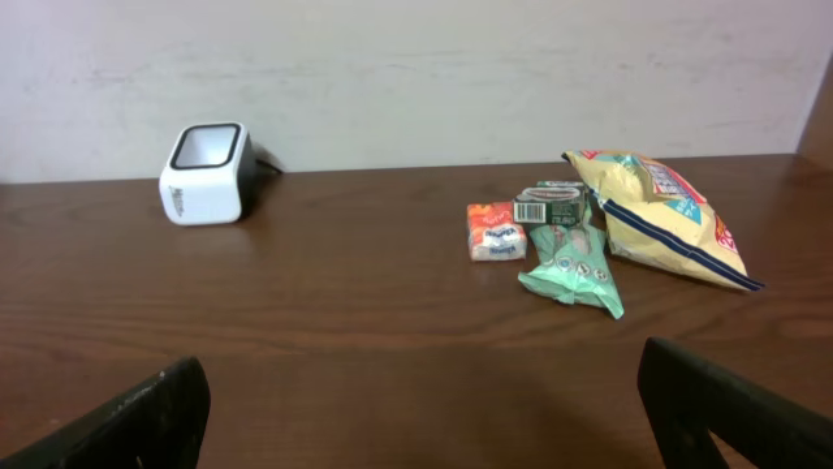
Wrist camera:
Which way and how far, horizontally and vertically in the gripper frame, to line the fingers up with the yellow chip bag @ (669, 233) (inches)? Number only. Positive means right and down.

+8.3, +2.9

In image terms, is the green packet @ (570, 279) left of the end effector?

No.

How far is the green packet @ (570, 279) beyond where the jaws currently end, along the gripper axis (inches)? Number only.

8.7

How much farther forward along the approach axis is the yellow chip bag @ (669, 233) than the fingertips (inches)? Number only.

9.7

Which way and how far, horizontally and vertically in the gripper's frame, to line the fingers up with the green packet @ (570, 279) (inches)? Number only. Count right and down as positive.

+4.9, +4.1

